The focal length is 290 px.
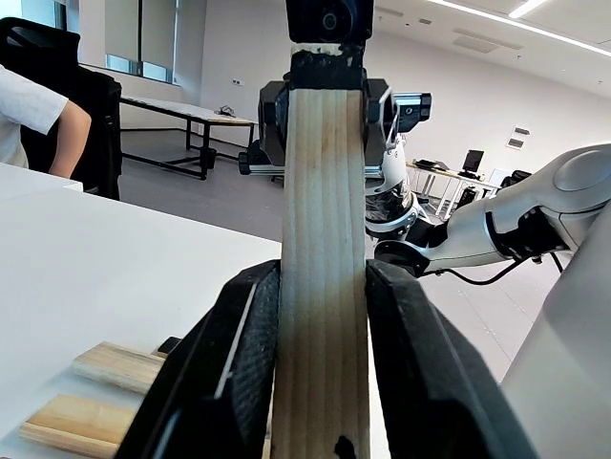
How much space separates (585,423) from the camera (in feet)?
0.493

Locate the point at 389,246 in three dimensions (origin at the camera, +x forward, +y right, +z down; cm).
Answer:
(36.2, 9.5, -0.2)

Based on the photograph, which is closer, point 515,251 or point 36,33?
point 515,251

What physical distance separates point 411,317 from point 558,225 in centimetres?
27.0

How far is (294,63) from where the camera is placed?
15.2 cm

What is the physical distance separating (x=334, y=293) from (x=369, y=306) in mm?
12

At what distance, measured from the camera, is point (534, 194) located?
265 mm

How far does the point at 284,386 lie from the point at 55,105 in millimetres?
1156

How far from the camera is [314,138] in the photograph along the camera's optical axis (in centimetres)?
11.1

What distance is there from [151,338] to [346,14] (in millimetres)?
371

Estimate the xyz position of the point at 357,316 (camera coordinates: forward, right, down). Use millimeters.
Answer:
(90, 14, 21)

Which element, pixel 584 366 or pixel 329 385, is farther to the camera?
pixel 584 366

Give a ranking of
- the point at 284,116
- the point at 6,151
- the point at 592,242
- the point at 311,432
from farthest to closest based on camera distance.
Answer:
the point at 6,151, the point at 592,242, the point at 284,116, the point at 311,432

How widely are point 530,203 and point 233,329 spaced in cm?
30.7

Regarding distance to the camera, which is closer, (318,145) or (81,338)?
(318,145)

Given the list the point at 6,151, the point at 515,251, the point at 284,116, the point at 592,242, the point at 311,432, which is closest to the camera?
the point at 311,432

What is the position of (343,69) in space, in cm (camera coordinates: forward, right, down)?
(15.3, 1.5, -9.4)

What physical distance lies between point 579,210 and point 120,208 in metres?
0.748

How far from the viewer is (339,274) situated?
3.66 inches

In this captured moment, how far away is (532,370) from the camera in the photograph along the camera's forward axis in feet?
0.648

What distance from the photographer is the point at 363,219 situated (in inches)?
3.89

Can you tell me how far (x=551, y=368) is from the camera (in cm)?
18.2

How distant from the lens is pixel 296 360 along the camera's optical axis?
8.7cm
